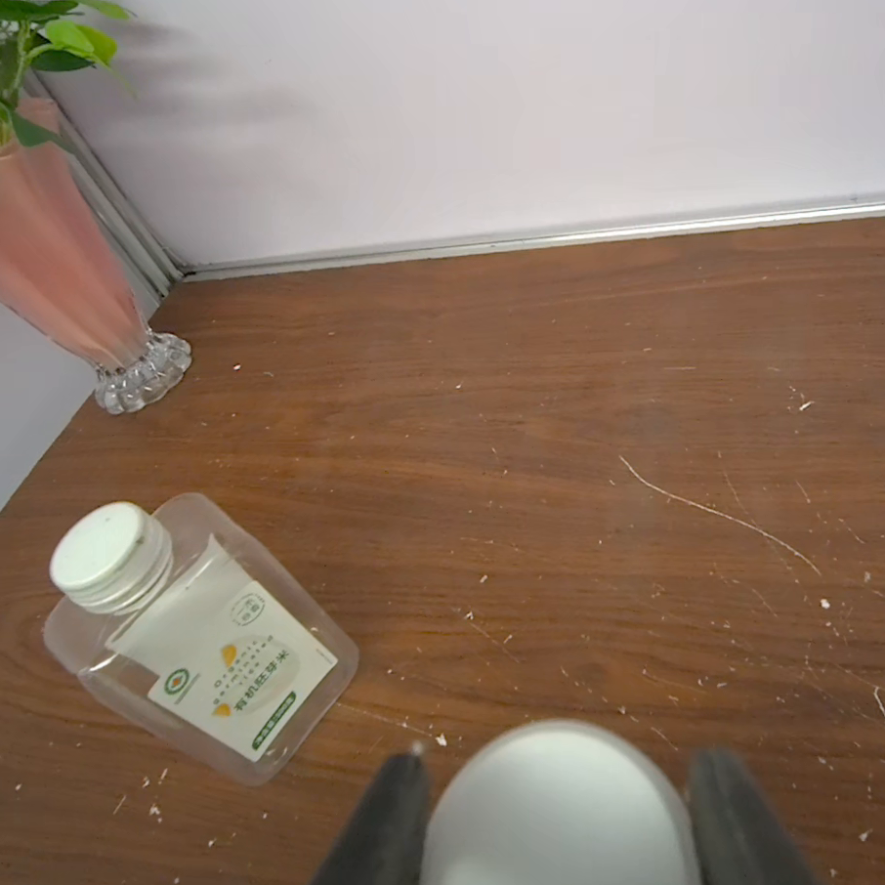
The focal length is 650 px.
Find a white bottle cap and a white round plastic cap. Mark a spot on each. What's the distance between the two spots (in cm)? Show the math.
White bottle cap: pixel (110, 564), depth ≈ 26.4 cm
White round plastic cap: pixel (560, 872), depth ≈ 7.7 cm
Offset across the image ≈ 17.3 cm
Depth offset = 26.4 - 7.7 = 18.7 cm
Distance = √(offset across the image² + depth offset²) = √(17.3² + 18.7²) = 25.5 cm
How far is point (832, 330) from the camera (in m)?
0.47
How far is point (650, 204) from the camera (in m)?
0.62
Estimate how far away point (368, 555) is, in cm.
42.9
